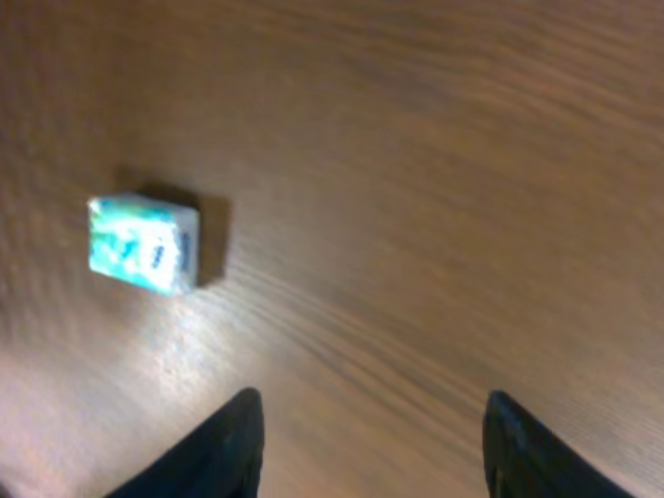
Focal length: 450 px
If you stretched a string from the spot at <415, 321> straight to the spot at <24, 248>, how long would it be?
0.352 m
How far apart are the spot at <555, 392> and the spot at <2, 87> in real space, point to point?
0.473 m
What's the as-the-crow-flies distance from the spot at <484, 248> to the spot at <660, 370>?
0.088 m
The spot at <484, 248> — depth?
0.208 m
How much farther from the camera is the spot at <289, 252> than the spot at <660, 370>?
0.090 m
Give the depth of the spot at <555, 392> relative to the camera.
0.196 m
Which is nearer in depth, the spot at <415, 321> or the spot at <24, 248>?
the spot at <415, 321>
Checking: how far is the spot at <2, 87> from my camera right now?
0.398 m
